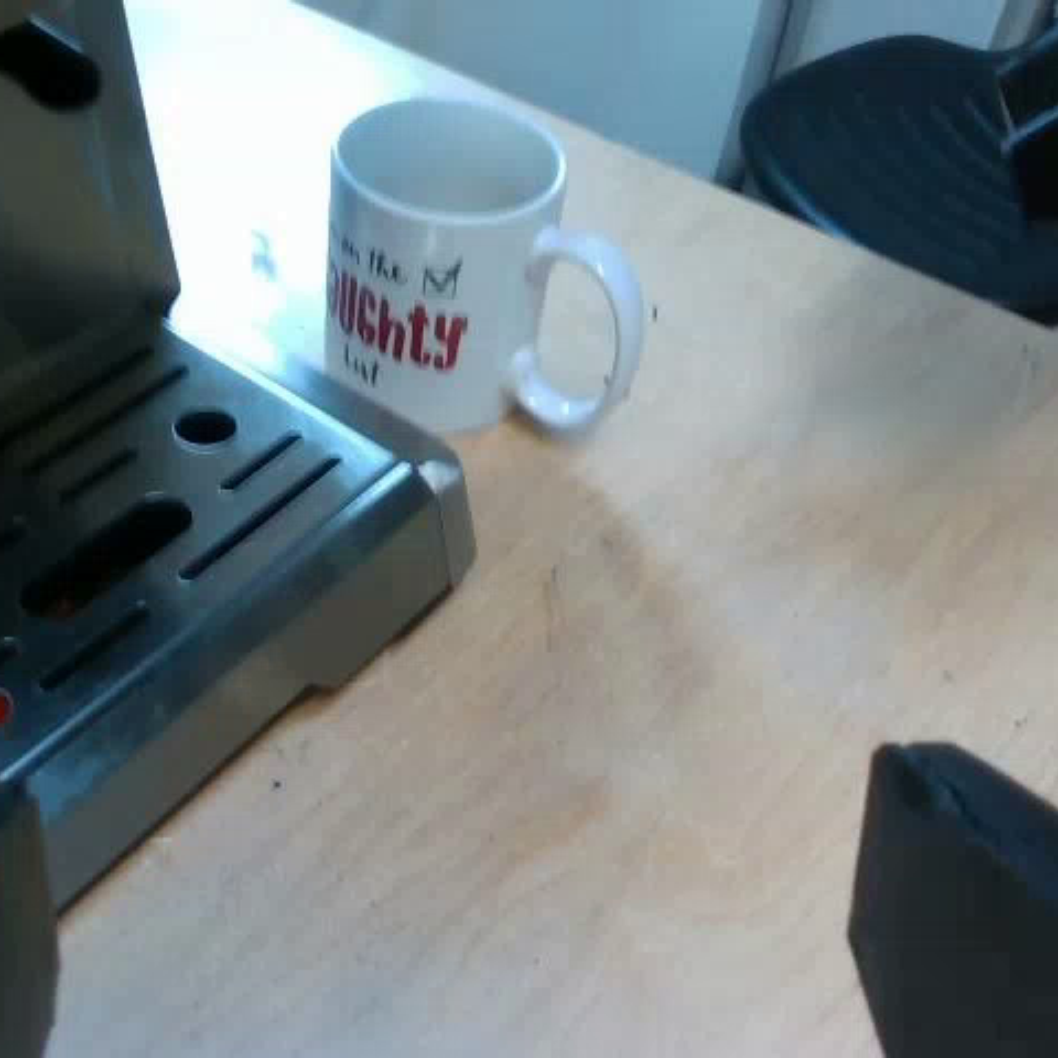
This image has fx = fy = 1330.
Let me know the depth of the white mug at 448,254. Use m. -> It's 0.432m away.
How wide is the white mug at 448,254 from the gripper's point of view? Use m. -> About 0.102m, judging by the image.
What distance is there between the dark chair seat at 922,157 and the white mug at 448,254? Use m. -> I'd say 0.741m.
How much distance separates the camera from the dark chair seat at 922,157? Use m. -> I'd say 1.032m.
